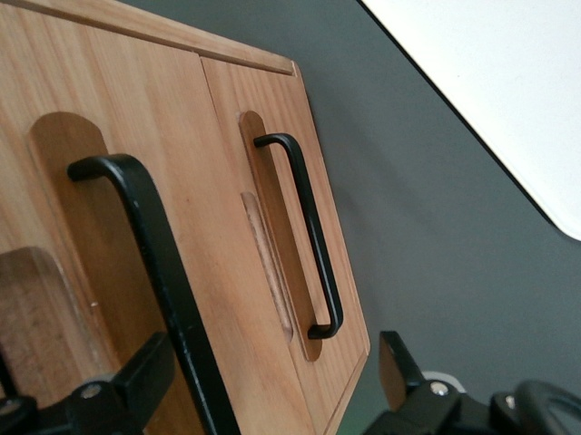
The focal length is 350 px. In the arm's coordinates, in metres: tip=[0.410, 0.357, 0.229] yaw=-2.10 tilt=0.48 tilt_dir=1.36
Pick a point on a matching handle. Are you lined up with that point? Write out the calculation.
Matching handle: pixel (313, 236)
Going straight down, the gripper lands at: (389, 210)
Offset right in the image ≈ -0.033 m
Offset up in the image ≈ 0.006 m (as if seen from straight overhead; perspective puts the point's pixel below the landing spot)
Image right, in the arm's axes = (cos(yaw), sin(yaw)) = (cos(-2.10), sin(-2.10)) = (-0.505, -0.863)
Image up, in the arm's axes = (-sin(yaw), cos(yaw)) = (0.863, -0.505)
Move = offset right * image right + offset up * image up = -0.033 * (-0.505, -0.863) + 0.006 * (0.863, -0.505) = (0.022, 0.025) m
Target = tip + move = (0.410, 0.357) + (0.022, 0.025) = (0.432, 0.382) m
Length of the move = sqrt(0.022^2 + 0.025^2) = 0.033 m
Lined up (within 0.02 m)? 0.033 >= 0.02, so no
